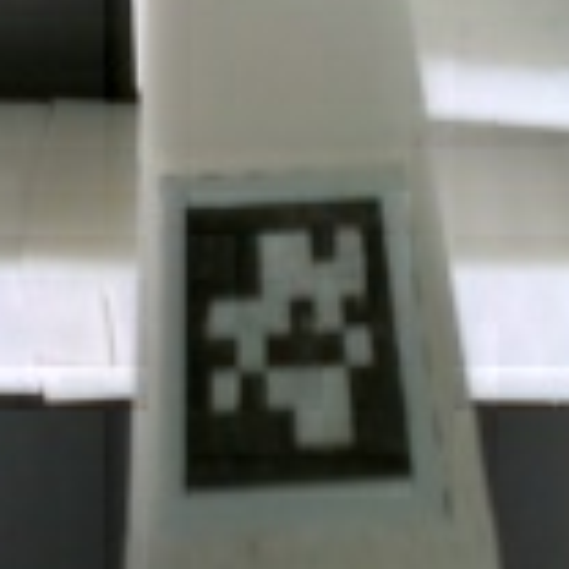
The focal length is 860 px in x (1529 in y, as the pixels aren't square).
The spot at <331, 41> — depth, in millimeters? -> 94
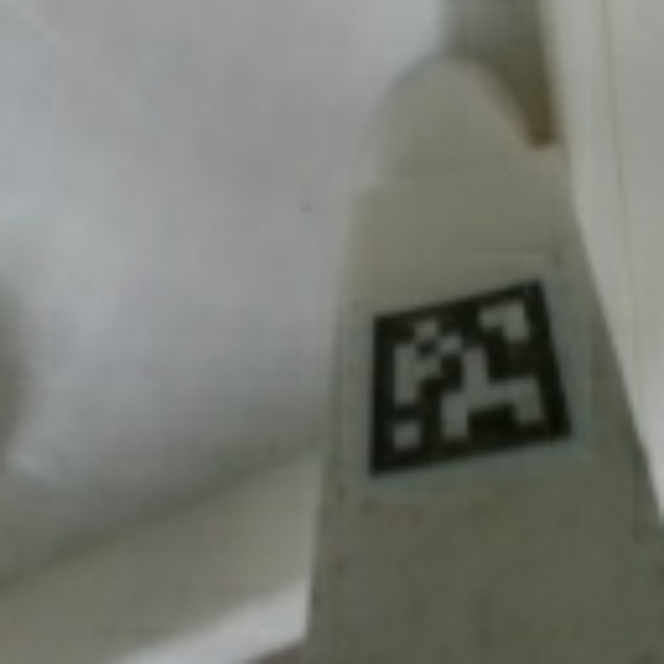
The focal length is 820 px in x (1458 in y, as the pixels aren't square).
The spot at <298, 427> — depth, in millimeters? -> 169
